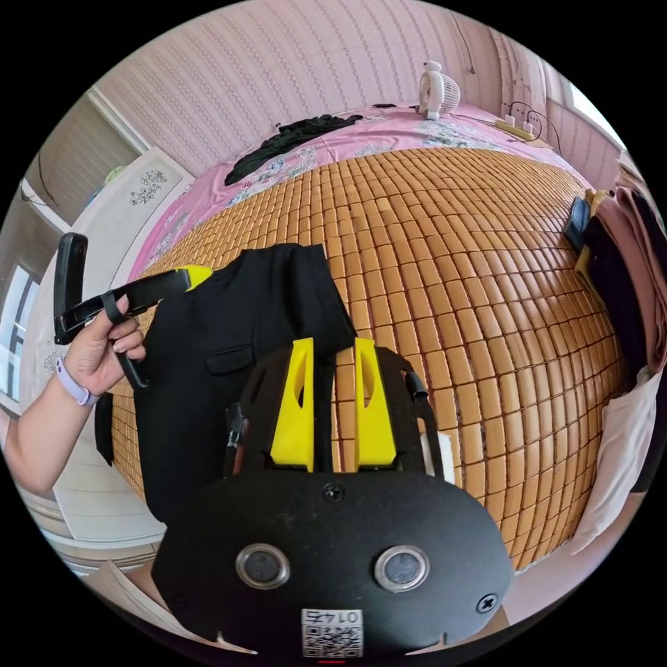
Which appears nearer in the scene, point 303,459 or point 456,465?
point 303,459

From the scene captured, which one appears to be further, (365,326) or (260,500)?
(365,326)

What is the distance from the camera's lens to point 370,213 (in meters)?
0.288

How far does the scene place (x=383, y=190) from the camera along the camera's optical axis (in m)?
0.300

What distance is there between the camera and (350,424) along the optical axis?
0.653ft

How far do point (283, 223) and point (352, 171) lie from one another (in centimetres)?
21.7

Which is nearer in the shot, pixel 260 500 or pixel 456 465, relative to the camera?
pixel 260 500

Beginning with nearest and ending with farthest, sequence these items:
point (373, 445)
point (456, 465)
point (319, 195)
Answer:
point (373, 445) → point (456, 465) → point (319, 195)

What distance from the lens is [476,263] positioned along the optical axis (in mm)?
206

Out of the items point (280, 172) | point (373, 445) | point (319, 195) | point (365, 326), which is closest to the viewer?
point (373, 445)

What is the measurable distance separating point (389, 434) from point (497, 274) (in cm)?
26.7

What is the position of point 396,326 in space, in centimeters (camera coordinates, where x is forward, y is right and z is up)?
(22.0, 7.7, 1.6)

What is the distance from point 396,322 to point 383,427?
6.84 inches

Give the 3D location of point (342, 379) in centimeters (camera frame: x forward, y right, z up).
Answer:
(21.9, 1.4, -4.5)

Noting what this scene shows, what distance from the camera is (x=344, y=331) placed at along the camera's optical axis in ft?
0.751

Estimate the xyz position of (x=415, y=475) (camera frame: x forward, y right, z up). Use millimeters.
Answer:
(46, 25, -40)

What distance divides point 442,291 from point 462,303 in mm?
28

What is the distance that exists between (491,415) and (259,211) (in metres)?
0.599

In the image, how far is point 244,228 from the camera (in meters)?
0.404

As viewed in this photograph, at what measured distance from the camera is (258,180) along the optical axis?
0.516 meters

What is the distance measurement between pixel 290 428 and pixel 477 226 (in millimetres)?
357

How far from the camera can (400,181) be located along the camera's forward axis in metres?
0.298

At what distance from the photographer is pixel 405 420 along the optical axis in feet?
0.227
